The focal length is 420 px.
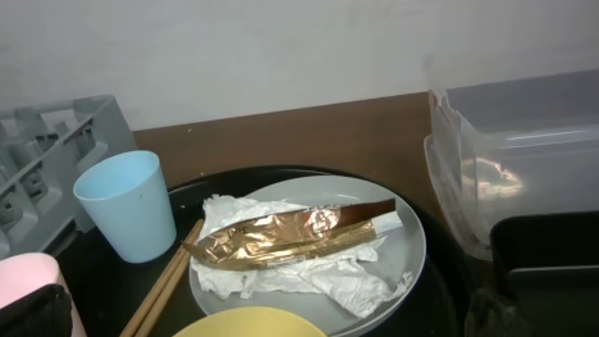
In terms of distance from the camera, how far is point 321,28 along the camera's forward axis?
0.56 metres

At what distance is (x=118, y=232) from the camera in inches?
13.47

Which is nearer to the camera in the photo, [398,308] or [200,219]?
[398,308]

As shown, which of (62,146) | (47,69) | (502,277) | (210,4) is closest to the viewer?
(502,277)

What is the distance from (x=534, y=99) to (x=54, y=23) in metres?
0.64

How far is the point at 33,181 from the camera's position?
1.236 ft

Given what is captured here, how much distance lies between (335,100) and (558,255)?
37.2 centimetres

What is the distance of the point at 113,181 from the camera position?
37.7cm

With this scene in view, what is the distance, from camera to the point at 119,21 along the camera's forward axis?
57.4 cm

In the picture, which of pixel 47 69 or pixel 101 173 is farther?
pixel 47 69

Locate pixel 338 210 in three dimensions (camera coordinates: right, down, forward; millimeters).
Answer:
(30, 33, 328)

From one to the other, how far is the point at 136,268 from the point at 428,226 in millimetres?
256

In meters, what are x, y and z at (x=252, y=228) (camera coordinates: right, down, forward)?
(-0.038, 0.048, 0.333)

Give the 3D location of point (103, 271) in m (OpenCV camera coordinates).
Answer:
(-0.183, 0.095, 0.374)

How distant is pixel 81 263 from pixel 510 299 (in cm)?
35.6

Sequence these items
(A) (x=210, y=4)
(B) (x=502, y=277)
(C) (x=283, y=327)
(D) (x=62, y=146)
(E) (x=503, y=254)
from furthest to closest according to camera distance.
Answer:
1. (A) (x=210, y=4)
2. (D) (x=62, y=146)
3. (E) (x=503, y=254)
4. (B) (x=502, y=277)
5. (C) (x=283, y=327)

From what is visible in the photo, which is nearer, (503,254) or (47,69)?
(503,254)

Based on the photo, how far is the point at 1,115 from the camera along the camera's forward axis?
0.55 meters

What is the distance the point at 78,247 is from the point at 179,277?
0.12 m

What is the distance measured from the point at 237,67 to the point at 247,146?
131mm

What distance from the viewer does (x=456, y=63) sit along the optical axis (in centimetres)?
57.1

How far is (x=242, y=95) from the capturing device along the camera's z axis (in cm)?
62.1

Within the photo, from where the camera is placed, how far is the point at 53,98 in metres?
0.65
